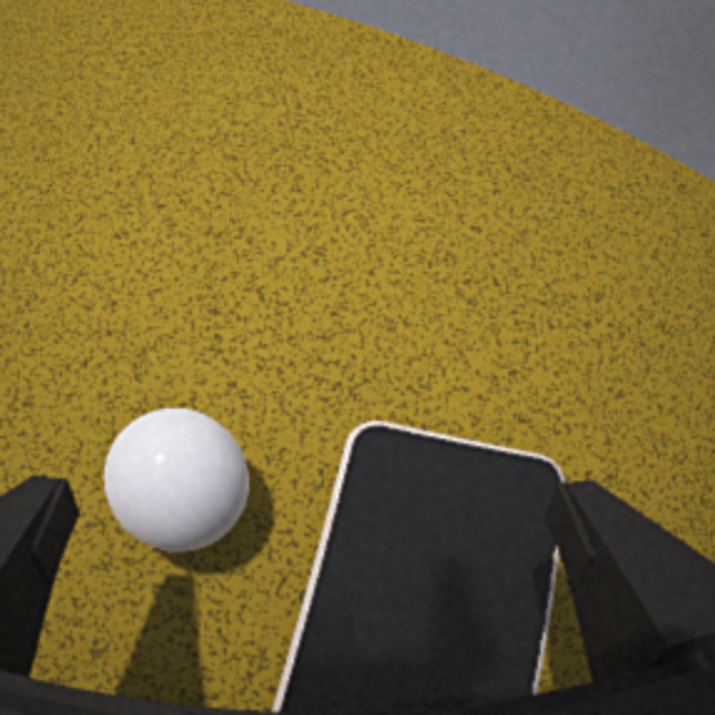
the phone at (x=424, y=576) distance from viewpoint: 16.2cm
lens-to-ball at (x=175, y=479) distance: 13.6cm
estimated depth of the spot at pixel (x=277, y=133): 26.2cm
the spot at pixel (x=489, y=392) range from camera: 20.3cm
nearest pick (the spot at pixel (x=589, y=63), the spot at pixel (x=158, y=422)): The spot at pixel (x=158, y=422)
